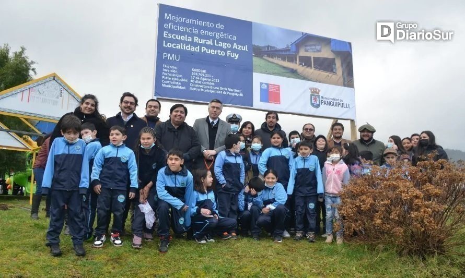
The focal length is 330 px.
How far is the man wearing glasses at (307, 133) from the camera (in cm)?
604.7
